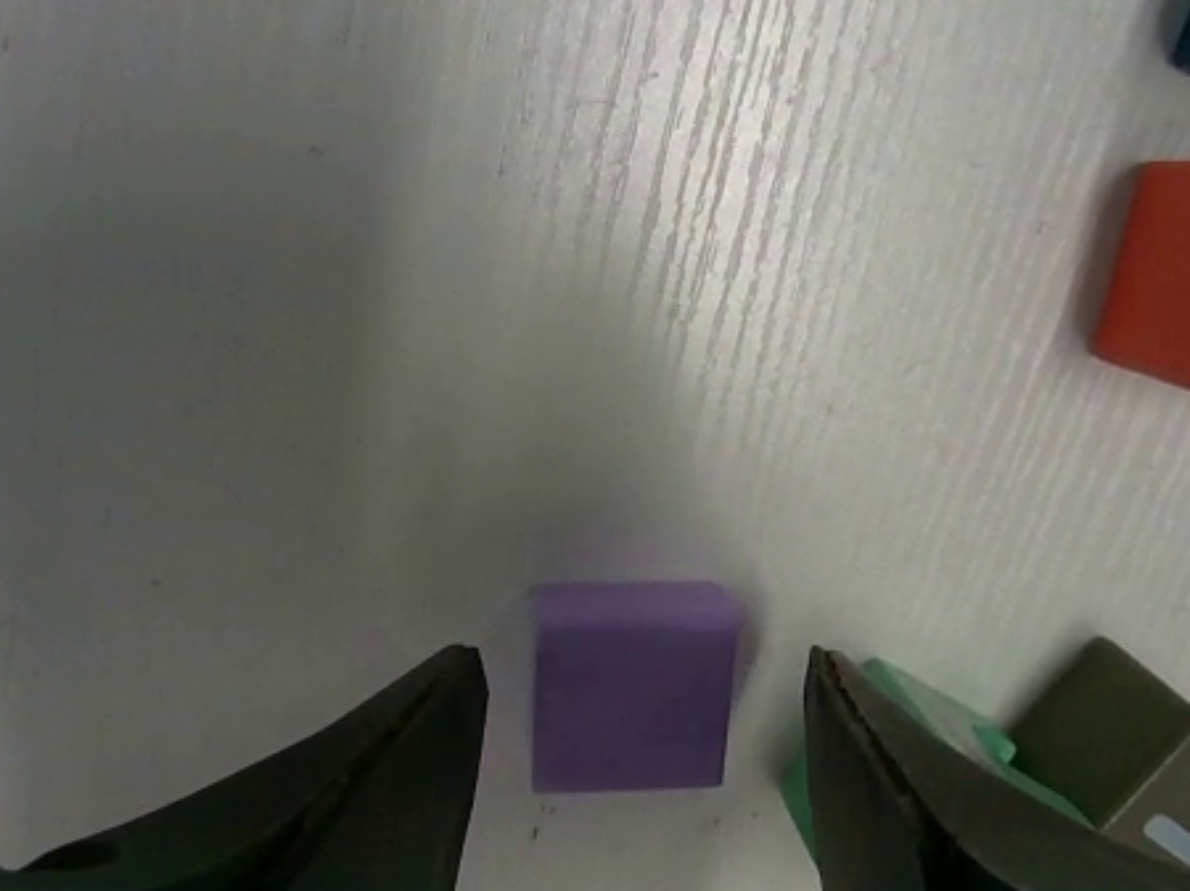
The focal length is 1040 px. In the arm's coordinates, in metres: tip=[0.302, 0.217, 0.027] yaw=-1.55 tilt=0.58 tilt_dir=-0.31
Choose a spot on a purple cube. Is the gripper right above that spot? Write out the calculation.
Purple cube: at (630, 680)
Where the gripper would land: (639, 665)
Error right in the image: about -0.001 m
Error up in the image: about -0.003 m
Image right, in the arm's axes = (cos(yaw), sin(yaw)) = (cos(-1.55), sin(-1.55)) = (0.021, -1.000)
Image up, in the arm's axes = (-sin(yaw), cos(yaw)) = (1.000, 0.021)
Move = error right * image right + error up * image up = -0.001 * (0.021, -1.000) + (-0.003) * (1.000, 0.021) = (-0.003, 0.001) m
Goal = tip + move = (0.302, 0.217) + (-0.003, 0.001) = (0.299, 0.218) m
Distance to move = sqrt((-0.003)^2 + 0.001^2) = 0.003 m
Lined up (within 0.02 m)? 0.003 < 0.02, so yes
